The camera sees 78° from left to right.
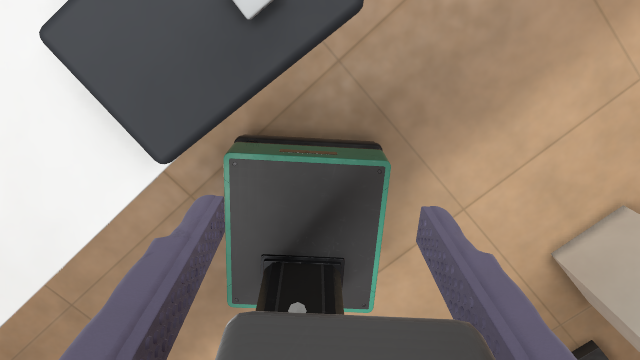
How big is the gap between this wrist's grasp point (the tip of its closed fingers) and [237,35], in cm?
19.7

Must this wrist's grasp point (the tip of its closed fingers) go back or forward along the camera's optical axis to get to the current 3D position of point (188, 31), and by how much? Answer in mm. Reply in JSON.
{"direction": "forward", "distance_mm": 136}

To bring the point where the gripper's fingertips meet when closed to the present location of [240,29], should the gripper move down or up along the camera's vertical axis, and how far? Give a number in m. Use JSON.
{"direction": "up", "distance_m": 0.131}

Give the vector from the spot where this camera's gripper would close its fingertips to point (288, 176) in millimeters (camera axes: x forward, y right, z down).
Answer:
(780, -76, -25)

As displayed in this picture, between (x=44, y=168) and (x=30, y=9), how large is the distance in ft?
0.490

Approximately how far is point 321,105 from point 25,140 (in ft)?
2.670

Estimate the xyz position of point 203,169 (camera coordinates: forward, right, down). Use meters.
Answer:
(1.194, -0.348, -0.031)

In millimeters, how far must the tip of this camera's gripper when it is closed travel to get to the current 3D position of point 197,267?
58

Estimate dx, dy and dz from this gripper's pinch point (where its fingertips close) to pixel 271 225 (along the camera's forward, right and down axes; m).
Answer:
(0.824, -0.121, 0.097)

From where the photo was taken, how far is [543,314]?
1.391m

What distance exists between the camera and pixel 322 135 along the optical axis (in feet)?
3.812

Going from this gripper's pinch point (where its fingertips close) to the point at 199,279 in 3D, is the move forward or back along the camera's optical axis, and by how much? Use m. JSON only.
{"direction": "back", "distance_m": 0.037}

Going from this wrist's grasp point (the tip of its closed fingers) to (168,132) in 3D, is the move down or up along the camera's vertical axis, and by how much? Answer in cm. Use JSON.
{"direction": "up", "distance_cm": 5.6}

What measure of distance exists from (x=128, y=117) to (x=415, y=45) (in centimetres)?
91.4

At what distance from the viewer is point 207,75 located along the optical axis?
0.315 metres

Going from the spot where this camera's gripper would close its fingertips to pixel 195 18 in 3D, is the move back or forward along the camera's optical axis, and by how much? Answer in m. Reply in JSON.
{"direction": "forward", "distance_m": 0.133}

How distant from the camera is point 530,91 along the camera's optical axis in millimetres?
1124

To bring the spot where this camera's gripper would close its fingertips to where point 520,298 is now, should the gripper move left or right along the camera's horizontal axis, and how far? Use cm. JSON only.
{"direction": "right", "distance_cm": 5.3}

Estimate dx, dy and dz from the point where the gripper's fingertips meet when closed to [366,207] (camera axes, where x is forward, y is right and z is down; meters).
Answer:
(0.810, 0.113, 0.051)

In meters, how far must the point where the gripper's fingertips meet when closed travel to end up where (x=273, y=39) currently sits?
0.189
